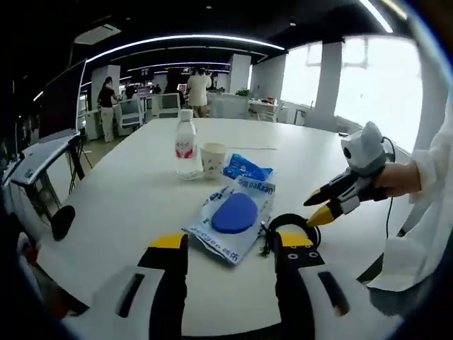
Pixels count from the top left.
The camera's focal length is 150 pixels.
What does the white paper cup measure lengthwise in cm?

9.6 cm

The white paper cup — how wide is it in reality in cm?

5.5 cm

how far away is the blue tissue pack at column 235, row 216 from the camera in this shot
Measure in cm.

27.5 cm

